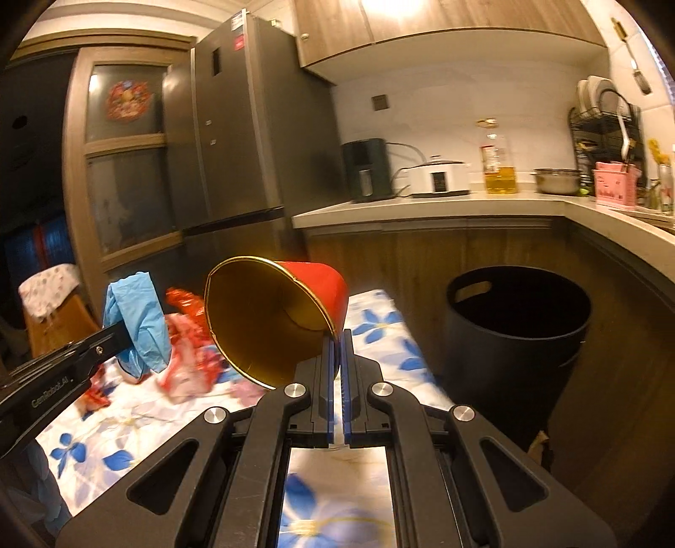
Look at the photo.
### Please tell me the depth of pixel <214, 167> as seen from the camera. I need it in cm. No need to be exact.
95 centimeters

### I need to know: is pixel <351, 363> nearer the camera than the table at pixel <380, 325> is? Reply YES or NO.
YES

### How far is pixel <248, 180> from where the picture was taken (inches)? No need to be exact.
35 inches

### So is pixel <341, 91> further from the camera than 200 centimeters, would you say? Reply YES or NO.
NO

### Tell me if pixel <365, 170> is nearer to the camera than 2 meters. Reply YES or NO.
YES

